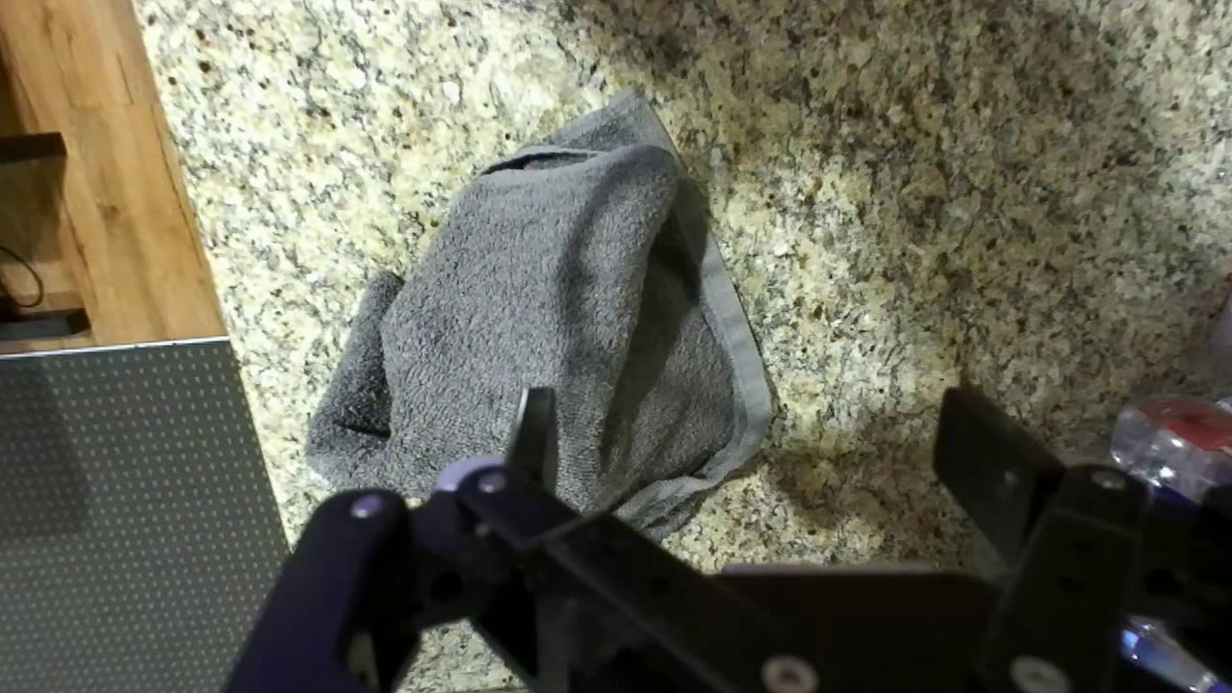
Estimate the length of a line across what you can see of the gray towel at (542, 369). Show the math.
Real span ~ 26.9 cm
Edges: (336, 483), (724, 270)
Apparent span = sqrt((724 - 336)**2 + (483 - 270)**2) = 443 px
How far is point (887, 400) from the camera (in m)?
0.51
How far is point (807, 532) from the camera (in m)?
0.55
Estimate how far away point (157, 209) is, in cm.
133.1
